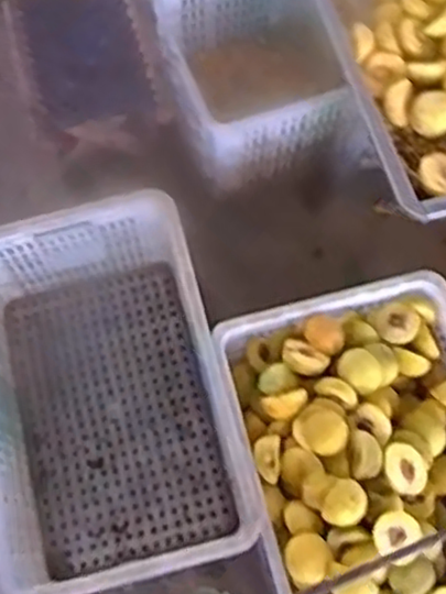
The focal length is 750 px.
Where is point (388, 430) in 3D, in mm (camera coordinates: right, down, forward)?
(215, 173, 1029)

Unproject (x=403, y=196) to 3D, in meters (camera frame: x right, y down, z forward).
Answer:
(0.225, -0.128, 0.954)

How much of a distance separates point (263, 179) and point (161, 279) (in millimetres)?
261

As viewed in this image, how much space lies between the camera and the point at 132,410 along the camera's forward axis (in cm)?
128.3

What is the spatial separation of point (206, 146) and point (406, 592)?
0.718 m

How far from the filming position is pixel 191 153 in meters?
1.325

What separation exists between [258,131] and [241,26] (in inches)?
14.01

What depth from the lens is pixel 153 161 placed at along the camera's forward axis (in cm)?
133.4

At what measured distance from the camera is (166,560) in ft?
3.219

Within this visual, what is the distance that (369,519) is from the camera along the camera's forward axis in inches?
38.82

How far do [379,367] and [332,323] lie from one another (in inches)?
3.44

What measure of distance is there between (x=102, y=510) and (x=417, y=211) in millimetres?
687

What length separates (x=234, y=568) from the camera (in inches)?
46.76

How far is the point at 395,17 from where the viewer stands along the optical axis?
105.1cm

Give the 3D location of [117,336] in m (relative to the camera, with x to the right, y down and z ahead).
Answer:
(-0.187, 0.066, 1.319)

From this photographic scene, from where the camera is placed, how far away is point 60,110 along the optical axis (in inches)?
49.44

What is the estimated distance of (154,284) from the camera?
1.350 m

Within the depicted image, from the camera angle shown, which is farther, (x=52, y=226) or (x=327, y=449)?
(x=52, y=226)

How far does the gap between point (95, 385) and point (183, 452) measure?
187 mm
